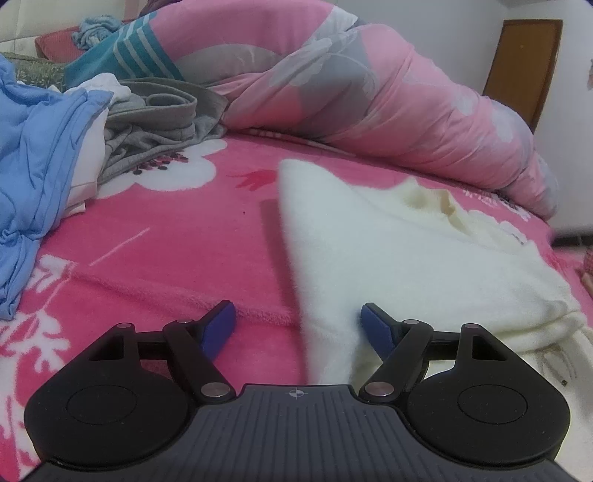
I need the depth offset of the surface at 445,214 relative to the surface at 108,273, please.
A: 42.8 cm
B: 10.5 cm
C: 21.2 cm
C

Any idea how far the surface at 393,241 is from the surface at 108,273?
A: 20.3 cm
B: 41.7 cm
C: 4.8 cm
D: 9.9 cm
A

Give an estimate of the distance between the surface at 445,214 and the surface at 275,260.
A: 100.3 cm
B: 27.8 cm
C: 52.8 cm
B

